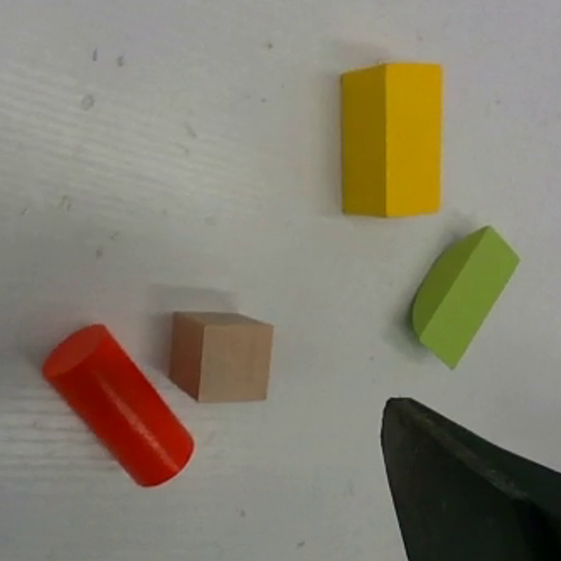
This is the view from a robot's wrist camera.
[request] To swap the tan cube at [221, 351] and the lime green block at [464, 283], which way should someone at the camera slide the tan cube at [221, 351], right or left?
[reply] Right
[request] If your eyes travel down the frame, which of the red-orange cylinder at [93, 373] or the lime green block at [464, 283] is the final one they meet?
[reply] The red-orange cylinder
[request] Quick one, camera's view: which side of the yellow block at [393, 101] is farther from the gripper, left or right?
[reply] Right
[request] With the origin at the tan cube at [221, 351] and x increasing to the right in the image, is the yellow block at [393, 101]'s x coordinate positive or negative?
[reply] Positive
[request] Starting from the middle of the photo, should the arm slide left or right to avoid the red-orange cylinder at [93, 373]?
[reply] Right
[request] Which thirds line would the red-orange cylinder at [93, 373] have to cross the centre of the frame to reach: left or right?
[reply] Right
